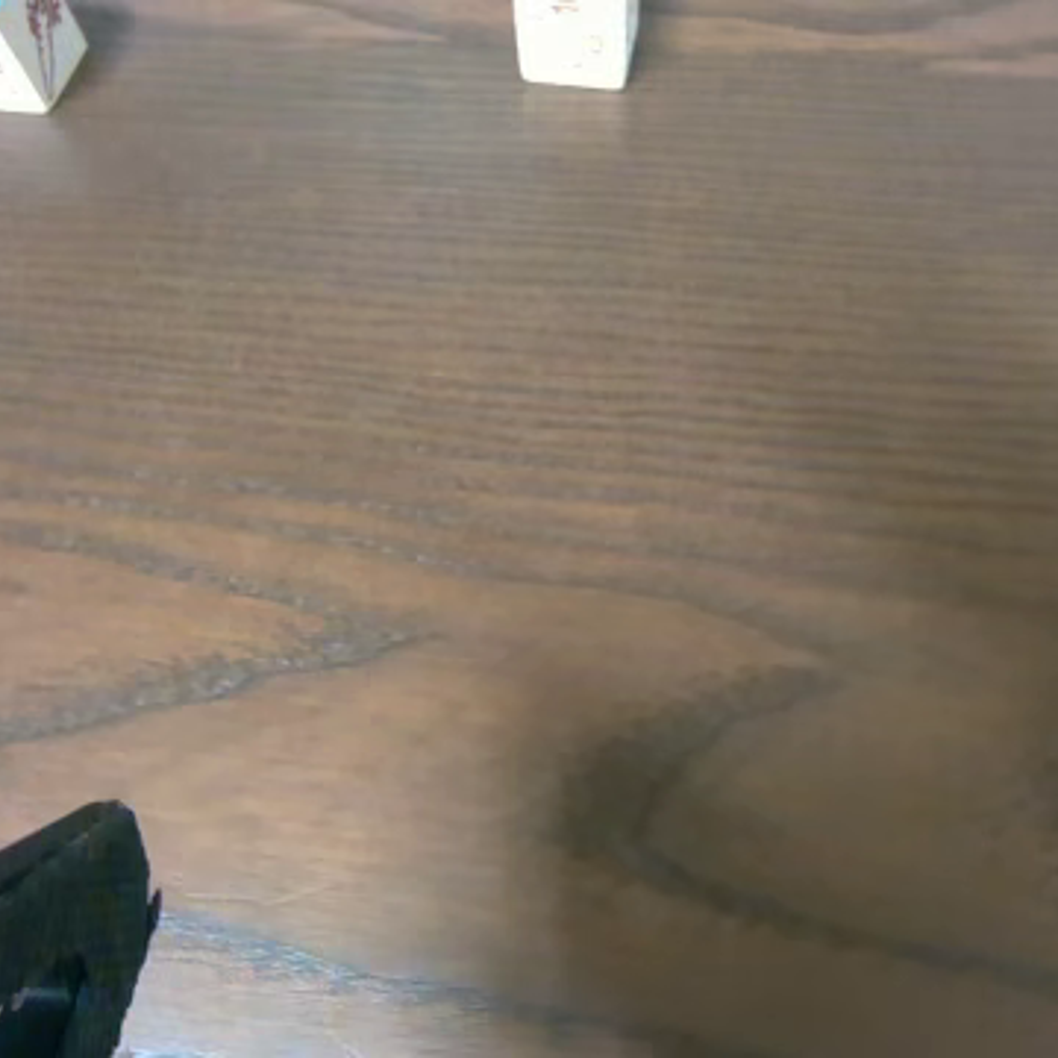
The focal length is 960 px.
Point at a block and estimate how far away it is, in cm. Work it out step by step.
Pixel: (583, 54)
Edge pixels: (518, 45), (633, 45)
Apparent span = 633 − 518 = 115 px
Physical span ≈ 3.1 cm
Depth = focal length × physical span ÷ apparent span = 960 × 3.1 ÷ 115 = 25.9 cm
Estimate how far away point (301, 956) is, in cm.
16.7
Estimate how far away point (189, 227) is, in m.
0.244
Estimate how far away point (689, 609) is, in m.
0.195
